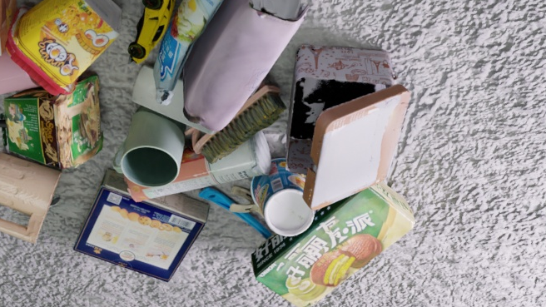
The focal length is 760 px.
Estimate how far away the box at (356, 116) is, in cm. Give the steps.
Edges: (321, 45), (321, 208)
Actual size across the view ~ 21.5 cm
Size in pixels = 208 - 45 = 163 px
Distance from the camera = focal length * actual size / size in pixels = 760 * 21.5 / 163 = 100.2 cm
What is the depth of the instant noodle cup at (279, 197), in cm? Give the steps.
Edges: (272, 160), (309, 227)
Actual size across the view ~ 11.1 cm
Size in pixels = sqrt((309 - 272)**2 + (227 - 160)**2) = 77 px
Distance from the camera = focal length * actual size / size in pixels = 760 * 11.1 / 77 = 109.6 cm
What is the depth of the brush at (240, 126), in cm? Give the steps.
Edges: (193, 151), (279, 92)
Actual size across the view ~ 14.5 cm
Size in pixels = sqrt((279 - 193)**2 + (151 - 92)**2) = 104 px
Distance from the camera = focal length * actual size / size in pixels = 760 * 14.5 / 104 = 106.0 cm
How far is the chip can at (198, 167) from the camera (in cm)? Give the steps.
Edges: (127, 187), (270, 150)
Actual size across the view ~ 22.1 cm
Size in pixels = sqrt((270 - 127)**2 + (187 - 150)**2) = 148 px
Distance from the camera = focal length * actual size / size in pixels = 760 * 22.1 / 148 = 113.5 cm
